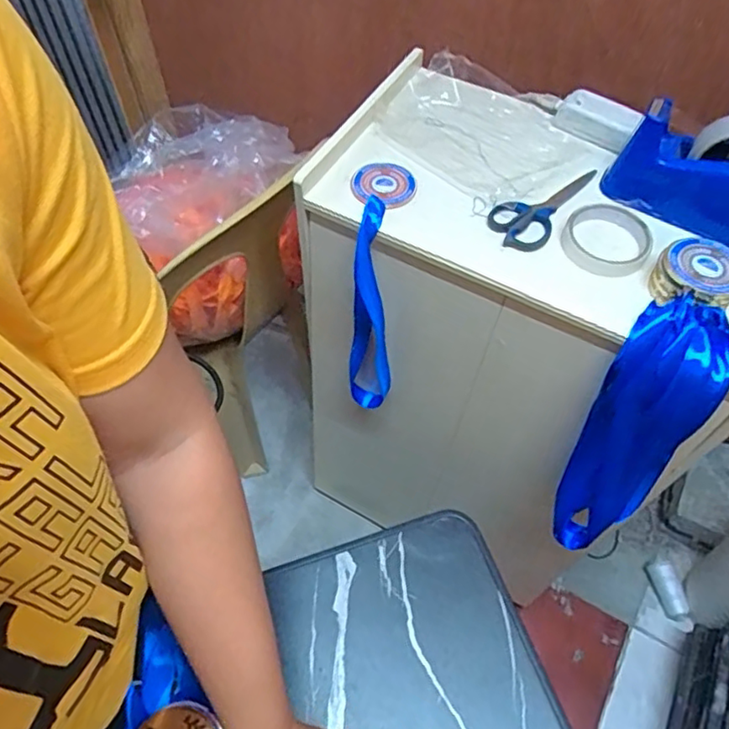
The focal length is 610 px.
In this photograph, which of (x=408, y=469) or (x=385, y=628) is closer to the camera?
(x=385, y=628)

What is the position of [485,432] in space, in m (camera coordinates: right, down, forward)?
(0.176, 0.100, 0.901)

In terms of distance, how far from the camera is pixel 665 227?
70.0 centimetres

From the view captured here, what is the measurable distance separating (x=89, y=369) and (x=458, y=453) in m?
0.721

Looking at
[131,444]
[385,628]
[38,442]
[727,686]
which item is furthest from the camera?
[727,686]

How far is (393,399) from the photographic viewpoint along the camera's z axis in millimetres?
946

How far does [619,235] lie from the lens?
682 mm

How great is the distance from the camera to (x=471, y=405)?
2.879 feet

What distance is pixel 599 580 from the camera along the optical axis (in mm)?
1303

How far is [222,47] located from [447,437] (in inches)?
37.41

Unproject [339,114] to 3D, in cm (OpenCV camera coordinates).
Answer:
(-5.1, -51.7, 125.1)

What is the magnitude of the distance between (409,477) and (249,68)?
910 millimetres

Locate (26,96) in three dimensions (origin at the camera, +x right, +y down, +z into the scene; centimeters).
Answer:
(-12.9, -10.3, 22.9)

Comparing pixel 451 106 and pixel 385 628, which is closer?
pixel 385 628

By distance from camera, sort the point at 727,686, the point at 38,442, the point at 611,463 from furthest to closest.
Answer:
the point at 727,686, the point at 611,463, the point at 38,442

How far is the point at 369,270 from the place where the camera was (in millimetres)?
720

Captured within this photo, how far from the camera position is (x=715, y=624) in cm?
114.5

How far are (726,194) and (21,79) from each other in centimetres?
69.7

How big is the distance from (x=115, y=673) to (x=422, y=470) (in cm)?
62.0

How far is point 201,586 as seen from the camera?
1.258 ft

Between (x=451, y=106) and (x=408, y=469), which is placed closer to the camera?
(x=451, y=106)

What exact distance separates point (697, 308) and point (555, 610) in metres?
0.893

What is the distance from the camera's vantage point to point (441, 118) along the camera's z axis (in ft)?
2.615
